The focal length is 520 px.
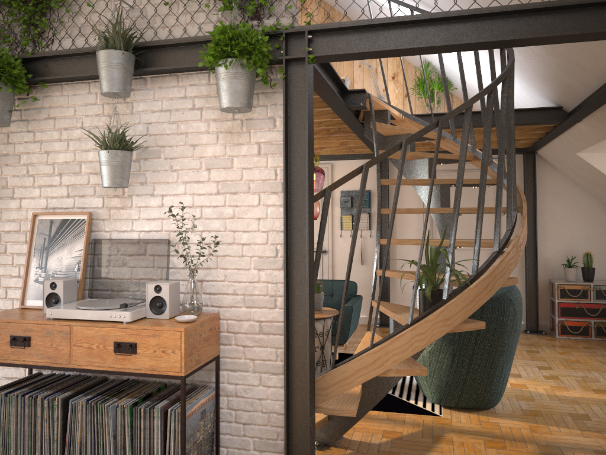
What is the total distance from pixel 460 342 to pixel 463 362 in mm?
159

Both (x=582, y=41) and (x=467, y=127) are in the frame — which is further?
(x=467, y=127)

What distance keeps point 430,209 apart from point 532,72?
1.69m

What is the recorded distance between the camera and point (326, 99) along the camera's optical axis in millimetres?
3790

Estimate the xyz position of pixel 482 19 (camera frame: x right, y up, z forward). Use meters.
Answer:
(0.90, 0.93, 2.63)

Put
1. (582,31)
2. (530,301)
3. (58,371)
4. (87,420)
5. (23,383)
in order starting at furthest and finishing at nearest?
(530,301)
(58,371)
(23,383)
(87,420)
(582,31)

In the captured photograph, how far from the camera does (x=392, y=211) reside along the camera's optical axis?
2.95 metres

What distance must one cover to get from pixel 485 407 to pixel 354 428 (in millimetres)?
1083

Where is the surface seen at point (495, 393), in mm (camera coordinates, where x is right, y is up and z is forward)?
(1470, -1436, 4012)

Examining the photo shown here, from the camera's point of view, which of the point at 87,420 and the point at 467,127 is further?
the point at 467,127

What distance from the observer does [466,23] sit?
2648mm

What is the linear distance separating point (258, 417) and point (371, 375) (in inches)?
26.2

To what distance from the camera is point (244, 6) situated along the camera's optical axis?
285cm

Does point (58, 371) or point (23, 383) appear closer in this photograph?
point (23, 383)

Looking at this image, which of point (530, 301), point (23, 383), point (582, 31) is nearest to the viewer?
point (582, 31)

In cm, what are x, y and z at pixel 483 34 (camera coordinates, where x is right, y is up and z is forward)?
(91, 85, 263)

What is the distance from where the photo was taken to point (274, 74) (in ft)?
9.64

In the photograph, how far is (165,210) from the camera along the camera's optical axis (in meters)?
3.08

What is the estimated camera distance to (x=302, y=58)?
283 cm

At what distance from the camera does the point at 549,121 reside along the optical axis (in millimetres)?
4758

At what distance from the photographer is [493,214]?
709cm

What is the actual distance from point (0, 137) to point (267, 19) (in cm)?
191

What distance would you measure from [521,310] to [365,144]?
112 inches
